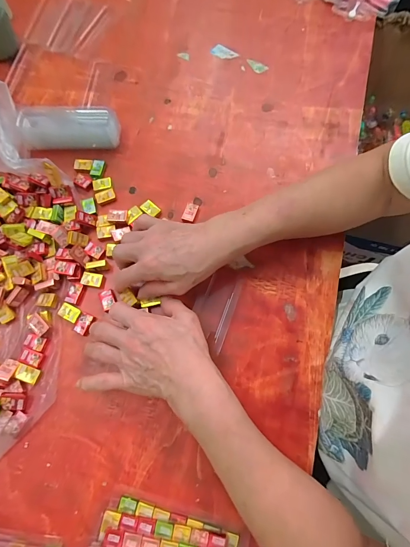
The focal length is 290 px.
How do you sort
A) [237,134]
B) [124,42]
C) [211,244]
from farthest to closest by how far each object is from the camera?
[124,42]
[237,134]
[211,244]

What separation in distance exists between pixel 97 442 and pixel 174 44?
0.60m

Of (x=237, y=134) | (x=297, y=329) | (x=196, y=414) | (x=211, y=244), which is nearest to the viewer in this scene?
(x=196, y=414)

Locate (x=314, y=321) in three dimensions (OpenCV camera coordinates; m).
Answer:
(0.130, 0.057, 0.348)

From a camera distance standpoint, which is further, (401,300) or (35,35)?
(35,35)

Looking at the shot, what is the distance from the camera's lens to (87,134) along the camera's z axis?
0.41m

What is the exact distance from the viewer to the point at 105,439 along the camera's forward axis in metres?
0.32

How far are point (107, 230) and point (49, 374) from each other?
188 millimetres

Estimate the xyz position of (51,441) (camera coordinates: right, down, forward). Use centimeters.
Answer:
(-16.8, 18.4, 32.1)

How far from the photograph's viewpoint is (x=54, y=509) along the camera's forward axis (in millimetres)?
302

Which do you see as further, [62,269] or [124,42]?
[124,42]

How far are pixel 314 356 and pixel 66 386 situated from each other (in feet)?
0.95

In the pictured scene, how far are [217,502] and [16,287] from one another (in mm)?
330

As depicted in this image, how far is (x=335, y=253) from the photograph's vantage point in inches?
14.71

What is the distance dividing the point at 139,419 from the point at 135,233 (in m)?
0.21

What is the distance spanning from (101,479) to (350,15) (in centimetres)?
77.1

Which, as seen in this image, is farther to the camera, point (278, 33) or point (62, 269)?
point (278, 33)

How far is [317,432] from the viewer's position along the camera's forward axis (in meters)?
0.31

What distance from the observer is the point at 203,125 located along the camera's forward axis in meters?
0.45

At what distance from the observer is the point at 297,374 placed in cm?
33.2

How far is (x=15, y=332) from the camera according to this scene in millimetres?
363

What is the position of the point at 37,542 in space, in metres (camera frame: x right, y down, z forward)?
(-0.164, 0.263, 0.287)

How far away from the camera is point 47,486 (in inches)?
12.17
